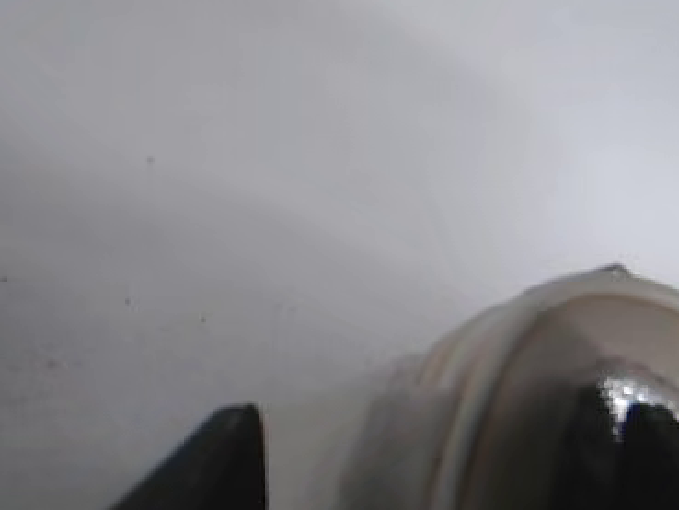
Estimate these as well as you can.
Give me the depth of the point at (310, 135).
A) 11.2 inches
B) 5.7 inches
A
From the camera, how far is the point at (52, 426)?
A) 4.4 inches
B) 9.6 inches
B
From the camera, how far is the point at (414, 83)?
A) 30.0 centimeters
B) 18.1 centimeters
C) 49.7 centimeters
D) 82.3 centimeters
A
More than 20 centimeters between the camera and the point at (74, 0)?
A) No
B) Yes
B
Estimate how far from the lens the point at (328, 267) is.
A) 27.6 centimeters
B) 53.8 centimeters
A
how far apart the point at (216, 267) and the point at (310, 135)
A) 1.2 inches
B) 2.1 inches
B
